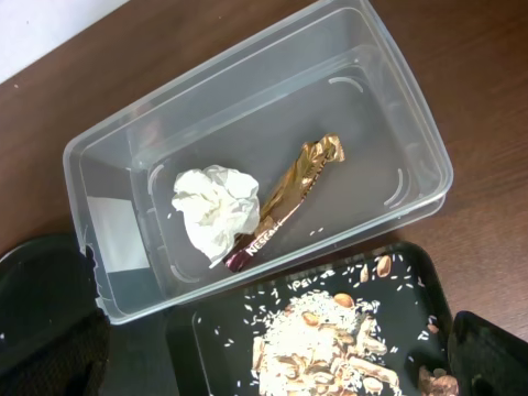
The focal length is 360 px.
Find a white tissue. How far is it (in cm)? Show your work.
Position in the image: (216, 199)
Opposite edges: (184, 226), (258, 188)
Size in pixels = √((258 − 184)² + (226 − 188)²) = 83 px
Physical size ≈ 8.3 cm
Distance = focal length × physical size ÷ size in pixels = 360 × 8.3 ÷ 83 = 36.0 cm
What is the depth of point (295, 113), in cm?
39.2
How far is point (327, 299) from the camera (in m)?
0.36
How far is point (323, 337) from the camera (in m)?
0.35
